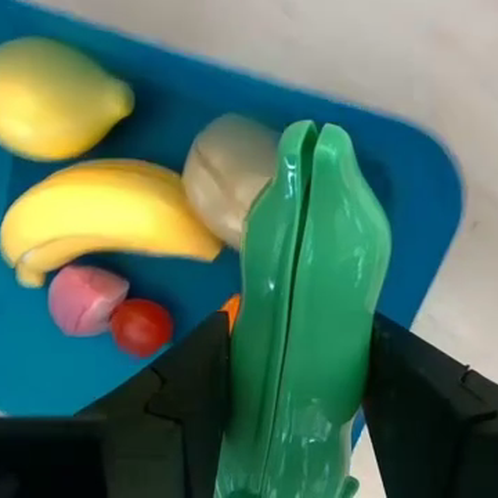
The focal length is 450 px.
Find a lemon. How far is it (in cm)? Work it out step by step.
Location: (49, 96)
Opposite edges: (13, 152), (79, 51)
Apparent size = √((79 − 13)² + (152 − 51)²) = 121 px
Real size ≈ 4.3 cm
Distance from the camera = focal length × real size ÷ apparent size = 450 × 4.3 ÷ 121 = 16.0 cm
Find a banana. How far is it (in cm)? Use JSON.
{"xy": [104, 215], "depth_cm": 16.1}
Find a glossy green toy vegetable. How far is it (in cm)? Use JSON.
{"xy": [305, 263], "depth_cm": 7.5}
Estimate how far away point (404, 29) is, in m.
0.15
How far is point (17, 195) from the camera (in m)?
0.20
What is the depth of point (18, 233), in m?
0.17
